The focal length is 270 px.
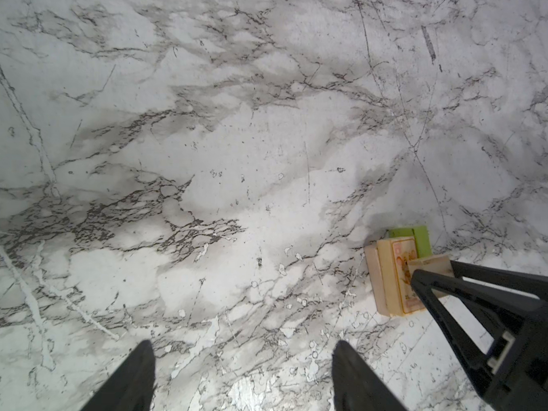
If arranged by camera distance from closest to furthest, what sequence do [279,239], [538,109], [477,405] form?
[279,239] < [477,405] < [538,109]

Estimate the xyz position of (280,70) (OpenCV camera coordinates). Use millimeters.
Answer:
(5, -119, 255)

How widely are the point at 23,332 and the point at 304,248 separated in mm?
207

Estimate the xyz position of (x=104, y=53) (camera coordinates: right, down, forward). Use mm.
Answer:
(-130, -109, 192)

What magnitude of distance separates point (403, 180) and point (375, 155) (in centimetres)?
4.0

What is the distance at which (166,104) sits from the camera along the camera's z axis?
8.15 inches

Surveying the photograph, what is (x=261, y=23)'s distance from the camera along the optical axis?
25.3cm

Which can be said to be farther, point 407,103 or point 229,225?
point 407,103

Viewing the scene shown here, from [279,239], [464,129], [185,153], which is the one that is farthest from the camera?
[464,129]

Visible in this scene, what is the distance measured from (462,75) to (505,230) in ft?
0.60

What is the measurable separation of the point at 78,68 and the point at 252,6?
0.16 m

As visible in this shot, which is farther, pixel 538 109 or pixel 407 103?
pixel 538 109

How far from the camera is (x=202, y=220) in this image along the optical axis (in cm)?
20.8

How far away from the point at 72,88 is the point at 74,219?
0.296 feet

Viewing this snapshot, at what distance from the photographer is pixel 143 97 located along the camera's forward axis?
200 mm

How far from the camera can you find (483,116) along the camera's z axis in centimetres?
36.8

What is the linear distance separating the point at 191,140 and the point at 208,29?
9.8 cm

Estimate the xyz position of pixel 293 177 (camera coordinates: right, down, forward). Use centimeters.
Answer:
(1.6, -2.4, 24.7)

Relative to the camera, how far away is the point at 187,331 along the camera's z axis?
194 mm

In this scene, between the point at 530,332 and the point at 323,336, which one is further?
the point at 323,336

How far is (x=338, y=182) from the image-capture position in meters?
0.27

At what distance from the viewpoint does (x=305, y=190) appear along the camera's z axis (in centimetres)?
25.0

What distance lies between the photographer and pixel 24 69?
0.17 m
